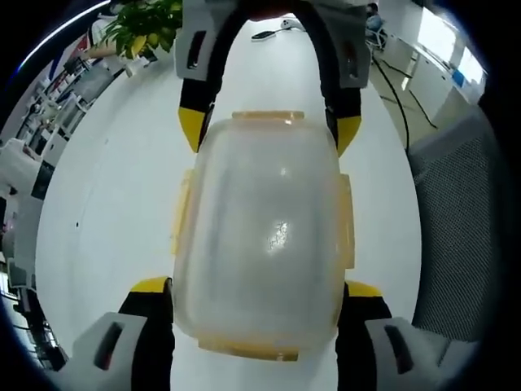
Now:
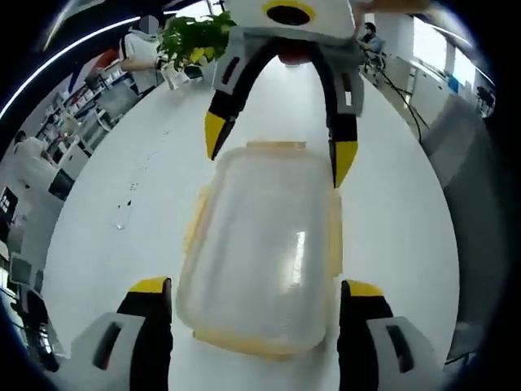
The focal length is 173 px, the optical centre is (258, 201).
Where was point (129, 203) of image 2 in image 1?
[79, 223]
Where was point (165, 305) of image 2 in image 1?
on the gripper
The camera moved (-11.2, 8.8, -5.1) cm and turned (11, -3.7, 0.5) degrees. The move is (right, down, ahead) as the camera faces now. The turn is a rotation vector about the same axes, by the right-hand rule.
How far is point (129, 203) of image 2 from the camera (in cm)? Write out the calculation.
In image 1: (79, 223)
Lens distortion: too large to triangulate
Depth by eye ≈ 27.2 cm
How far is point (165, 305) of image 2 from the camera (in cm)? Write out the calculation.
In image 1: it moves with the camera, so can't triangulate
Depth by eye ≈ 7.1 cm
